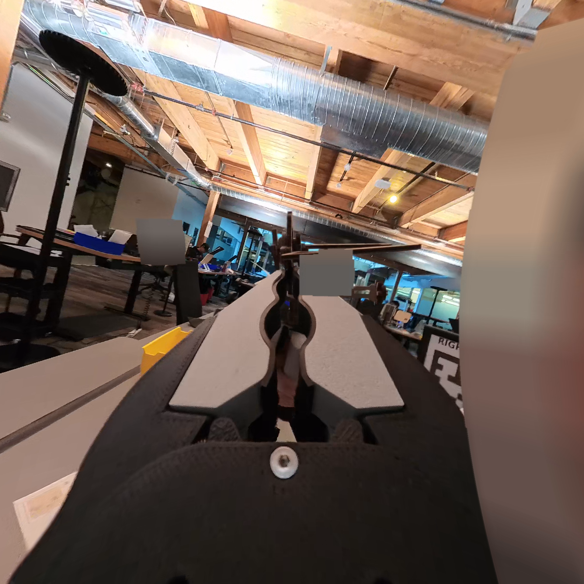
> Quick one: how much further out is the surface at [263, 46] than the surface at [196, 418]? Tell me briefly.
Around 2.68 m deeper.
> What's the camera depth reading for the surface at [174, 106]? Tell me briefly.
Maybe 4.02 m.
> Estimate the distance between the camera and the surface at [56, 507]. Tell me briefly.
It's 0.28 m away.
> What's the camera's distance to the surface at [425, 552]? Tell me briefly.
It's 0.04 m away.
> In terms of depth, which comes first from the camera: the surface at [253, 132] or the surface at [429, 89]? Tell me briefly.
The surface at [429, 89] is closer.
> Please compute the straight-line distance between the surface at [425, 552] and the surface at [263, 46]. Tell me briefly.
About 3.90 m, straight-line.
